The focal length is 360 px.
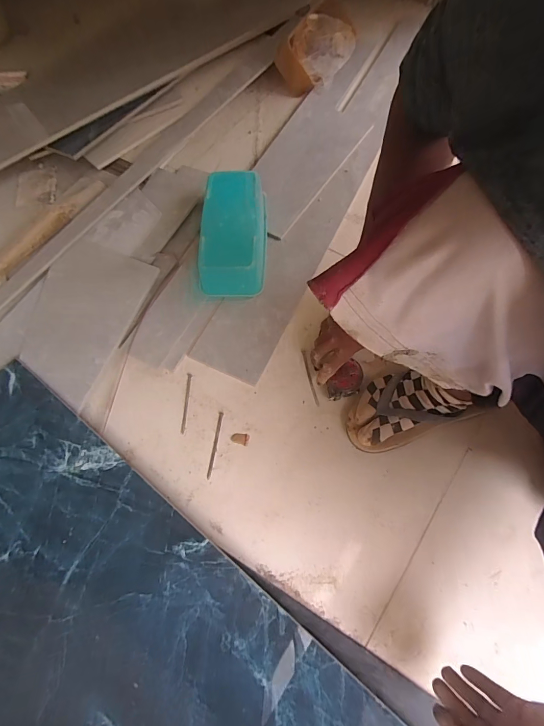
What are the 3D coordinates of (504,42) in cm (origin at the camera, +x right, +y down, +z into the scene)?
(10.2, -14.0, 15.7)

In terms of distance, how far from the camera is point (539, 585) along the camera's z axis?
49.8cm

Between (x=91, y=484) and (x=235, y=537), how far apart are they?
231 mm

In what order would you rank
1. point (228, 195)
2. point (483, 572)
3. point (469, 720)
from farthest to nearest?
point (228, 195) > point (483, 572) > point (469, 720)

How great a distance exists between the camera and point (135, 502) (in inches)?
20.78

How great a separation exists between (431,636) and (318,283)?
1.756 feet

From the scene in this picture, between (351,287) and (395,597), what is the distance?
49.4cm

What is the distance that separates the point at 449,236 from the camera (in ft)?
0.603

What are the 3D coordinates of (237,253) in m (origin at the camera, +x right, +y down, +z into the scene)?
(-0.063, -0.196, 0.642)

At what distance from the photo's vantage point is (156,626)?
18.30 inches

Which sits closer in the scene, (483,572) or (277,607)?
(277,607)

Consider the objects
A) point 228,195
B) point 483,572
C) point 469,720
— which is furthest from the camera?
point 228,195

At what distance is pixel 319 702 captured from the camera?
431 mm

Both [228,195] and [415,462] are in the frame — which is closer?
[415,462]

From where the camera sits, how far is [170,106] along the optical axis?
0.882 meters

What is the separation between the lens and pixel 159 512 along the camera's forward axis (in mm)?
522

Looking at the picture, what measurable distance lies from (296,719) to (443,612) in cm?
23.5

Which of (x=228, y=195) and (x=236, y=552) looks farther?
(x=228, y=195)

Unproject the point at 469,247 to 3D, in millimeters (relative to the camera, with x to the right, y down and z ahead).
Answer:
(100, -59, 181)

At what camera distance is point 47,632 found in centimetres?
46.5

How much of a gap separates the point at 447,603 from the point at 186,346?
0.571 m

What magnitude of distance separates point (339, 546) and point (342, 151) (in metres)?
0.840

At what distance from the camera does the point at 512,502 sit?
0.543m
